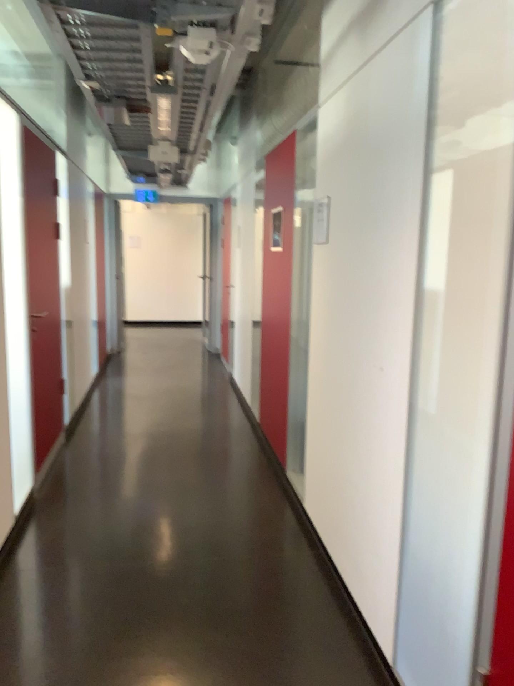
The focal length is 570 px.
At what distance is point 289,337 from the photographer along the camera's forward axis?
3.47 m

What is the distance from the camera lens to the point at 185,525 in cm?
304

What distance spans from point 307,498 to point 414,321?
1.59 meters

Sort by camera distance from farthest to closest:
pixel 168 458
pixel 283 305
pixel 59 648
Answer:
1. pixel 168 458
2. pixel 283 305
3. pixel 59 648

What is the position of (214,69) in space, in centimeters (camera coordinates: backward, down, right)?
(-289, -137, -22)

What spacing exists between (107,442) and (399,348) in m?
2.98

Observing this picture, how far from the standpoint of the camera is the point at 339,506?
2.47 m

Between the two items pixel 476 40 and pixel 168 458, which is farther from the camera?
pixel 168 458

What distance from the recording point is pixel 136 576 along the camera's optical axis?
8.36ft

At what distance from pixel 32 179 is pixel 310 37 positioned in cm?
170

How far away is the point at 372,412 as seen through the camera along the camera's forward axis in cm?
208

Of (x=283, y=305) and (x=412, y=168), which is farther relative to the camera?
(x=283, y=305)

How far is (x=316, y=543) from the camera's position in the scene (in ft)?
9.36

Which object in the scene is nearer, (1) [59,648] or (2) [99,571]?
(1) [59,648]

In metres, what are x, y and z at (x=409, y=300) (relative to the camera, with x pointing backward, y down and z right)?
(-1.76, -0.13, 0.46)

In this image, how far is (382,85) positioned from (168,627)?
84.2 inches

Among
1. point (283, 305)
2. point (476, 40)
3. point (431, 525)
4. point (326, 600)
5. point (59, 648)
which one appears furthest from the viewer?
point (283, 305)

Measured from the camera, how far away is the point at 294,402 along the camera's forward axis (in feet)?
10.7

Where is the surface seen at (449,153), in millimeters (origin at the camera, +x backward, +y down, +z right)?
(-1531, -502, 511)

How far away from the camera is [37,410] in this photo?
3.37m

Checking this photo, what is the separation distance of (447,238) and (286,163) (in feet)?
7.62

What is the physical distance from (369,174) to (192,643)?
1.85m

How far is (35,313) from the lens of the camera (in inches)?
129
